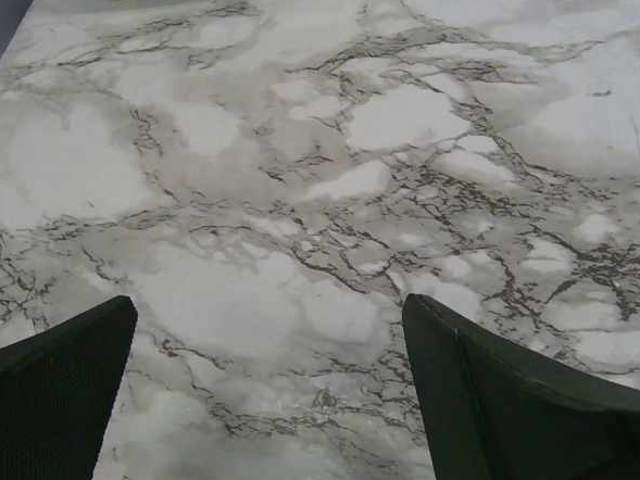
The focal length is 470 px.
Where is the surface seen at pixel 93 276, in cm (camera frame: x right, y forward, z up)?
(-10.8, 21.8, -1.7)

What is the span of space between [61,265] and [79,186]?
4.6 centimetres

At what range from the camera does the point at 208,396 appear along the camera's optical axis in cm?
18.7

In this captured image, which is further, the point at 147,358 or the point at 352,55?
the point at 352,55

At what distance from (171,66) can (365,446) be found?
0.231 meters

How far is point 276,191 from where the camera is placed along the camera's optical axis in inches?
8.92

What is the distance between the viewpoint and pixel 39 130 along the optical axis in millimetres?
266

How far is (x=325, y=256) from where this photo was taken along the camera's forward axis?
0.685 feet

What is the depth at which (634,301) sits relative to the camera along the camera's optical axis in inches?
7.29

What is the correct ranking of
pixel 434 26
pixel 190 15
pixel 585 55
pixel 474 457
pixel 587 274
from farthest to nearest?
pixel 190 15
pixel 434 26
pixel 585 55
pixel 587 274
pixel 474 457

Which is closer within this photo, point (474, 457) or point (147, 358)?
point (474, 457)

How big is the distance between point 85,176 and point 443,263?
189mm

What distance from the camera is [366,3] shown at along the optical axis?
0.907 feet

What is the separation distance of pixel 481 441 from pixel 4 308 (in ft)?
0.723

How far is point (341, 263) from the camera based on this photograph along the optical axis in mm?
206

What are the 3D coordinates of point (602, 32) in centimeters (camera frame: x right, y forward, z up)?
(14.1, 24.5, 10.4)

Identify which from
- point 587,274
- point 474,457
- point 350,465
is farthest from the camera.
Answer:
point 587,274

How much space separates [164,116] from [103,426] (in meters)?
0.183

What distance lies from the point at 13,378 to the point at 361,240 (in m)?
0.151

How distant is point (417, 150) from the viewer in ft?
0.745

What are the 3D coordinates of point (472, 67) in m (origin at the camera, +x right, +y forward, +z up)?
(0.077, 0.246, 0.088)

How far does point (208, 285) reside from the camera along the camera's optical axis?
0.686 feet

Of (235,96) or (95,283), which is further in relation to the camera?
(235,96)
